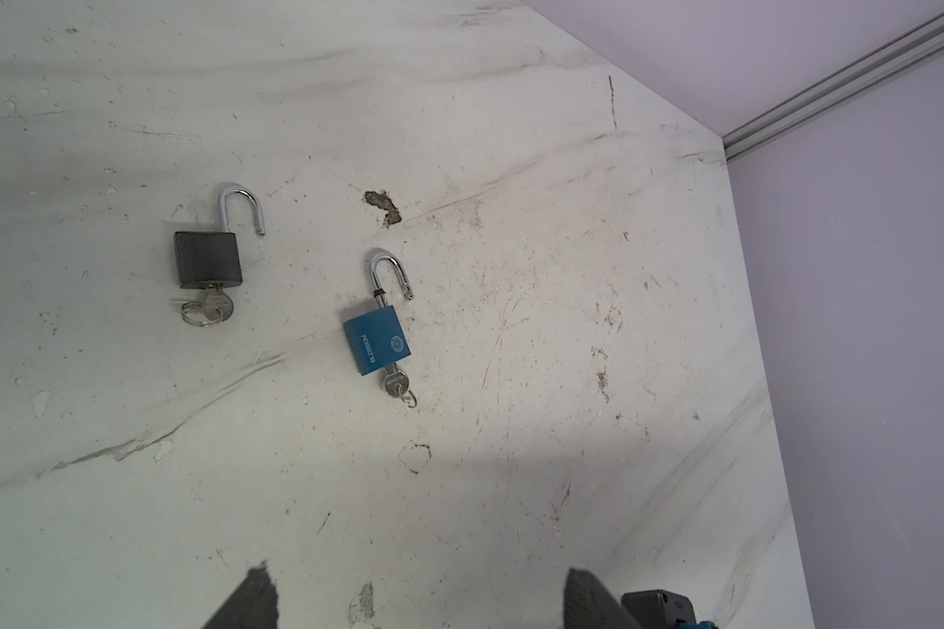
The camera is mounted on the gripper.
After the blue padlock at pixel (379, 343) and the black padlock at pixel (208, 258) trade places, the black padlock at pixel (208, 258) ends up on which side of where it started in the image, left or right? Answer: right
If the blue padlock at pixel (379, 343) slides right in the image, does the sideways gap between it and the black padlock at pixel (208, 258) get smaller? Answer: no
